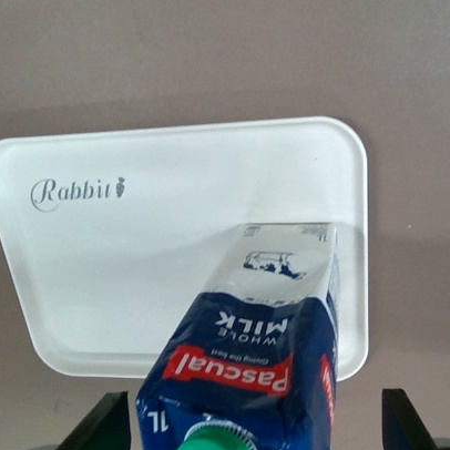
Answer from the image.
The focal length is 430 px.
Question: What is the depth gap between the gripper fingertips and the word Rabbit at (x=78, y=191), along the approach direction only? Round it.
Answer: approx. 19 centimeters

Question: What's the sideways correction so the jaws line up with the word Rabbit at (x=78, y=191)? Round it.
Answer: left: 15 centimeters

